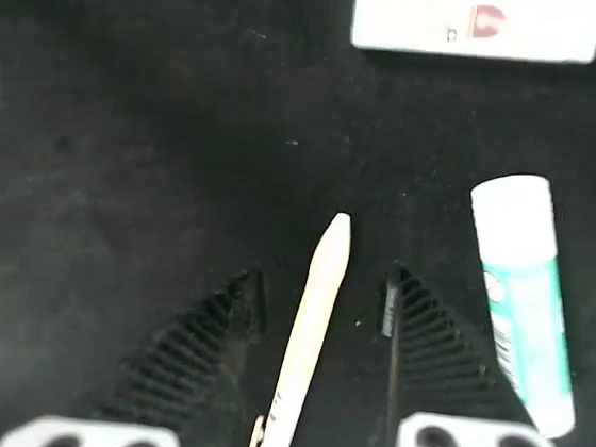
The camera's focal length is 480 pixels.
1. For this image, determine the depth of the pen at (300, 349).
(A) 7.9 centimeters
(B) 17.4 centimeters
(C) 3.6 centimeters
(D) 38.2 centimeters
B
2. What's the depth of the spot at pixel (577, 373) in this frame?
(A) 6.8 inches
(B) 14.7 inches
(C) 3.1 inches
A
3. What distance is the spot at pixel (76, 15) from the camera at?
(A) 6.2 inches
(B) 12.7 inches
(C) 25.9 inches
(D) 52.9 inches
A
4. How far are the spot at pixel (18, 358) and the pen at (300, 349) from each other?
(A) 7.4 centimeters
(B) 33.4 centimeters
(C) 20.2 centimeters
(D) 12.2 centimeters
D
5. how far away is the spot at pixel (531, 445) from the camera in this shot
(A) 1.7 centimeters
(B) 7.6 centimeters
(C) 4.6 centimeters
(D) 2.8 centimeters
B
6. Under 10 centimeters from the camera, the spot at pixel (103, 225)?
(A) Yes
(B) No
B
